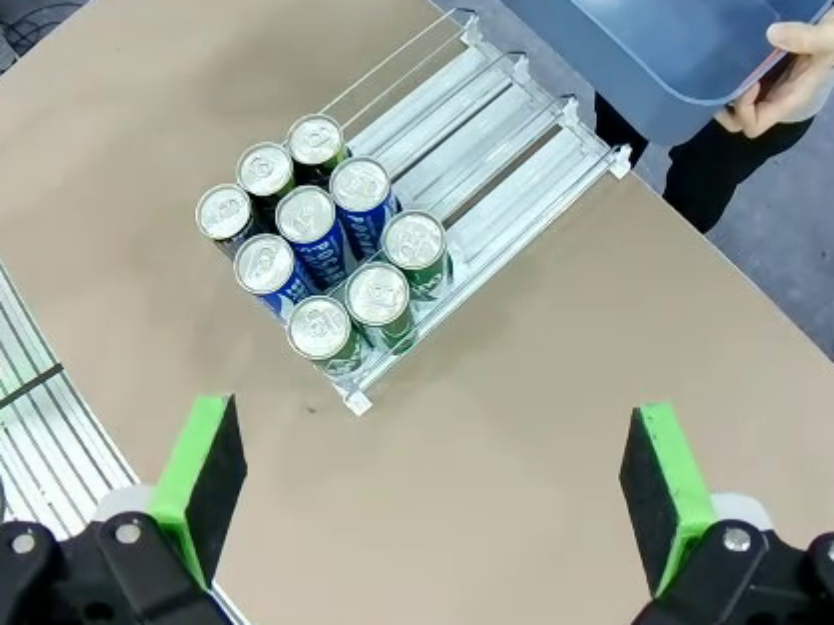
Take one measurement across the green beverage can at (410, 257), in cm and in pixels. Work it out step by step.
Real size ≈ 4.8 cm
Opposite edges: (389, 262), (448, 250)
Apparent size = √((448 − 389)² + (262 − 250)²) = 60 px
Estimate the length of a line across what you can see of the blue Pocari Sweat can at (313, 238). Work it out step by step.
Real size ≈ 4.2 cm
Opposite edges: (296, 251), (336, 222)
Apparent size = √((336 − 296)² + (251 − 222)²) = 49 px
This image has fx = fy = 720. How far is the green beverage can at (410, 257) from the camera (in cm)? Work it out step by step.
Depth = focal length × real size ÷ apparent size = 720 × 4.8 ÷ 60 = 57.6 cm
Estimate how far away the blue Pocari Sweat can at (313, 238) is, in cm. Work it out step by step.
Depth = focal length × real size ÷ apparent size = 720 × 4.2 ÷ 49 = 61.7 cm
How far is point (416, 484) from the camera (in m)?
0.64
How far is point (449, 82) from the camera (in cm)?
78.7
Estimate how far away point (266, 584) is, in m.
0.61
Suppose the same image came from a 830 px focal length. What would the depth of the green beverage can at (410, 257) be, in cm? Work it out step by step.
Depth = focal length × real size ÷ apparent size = 830 × 4.8 ÷ 60 = 66.4 cm
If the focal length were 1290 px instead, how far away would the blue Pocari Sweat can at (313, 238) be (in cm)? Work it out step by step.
Depth = focal length × real size ÷ apparent size = 1290 × 4.2 ÷ 49 = 110.6 cm
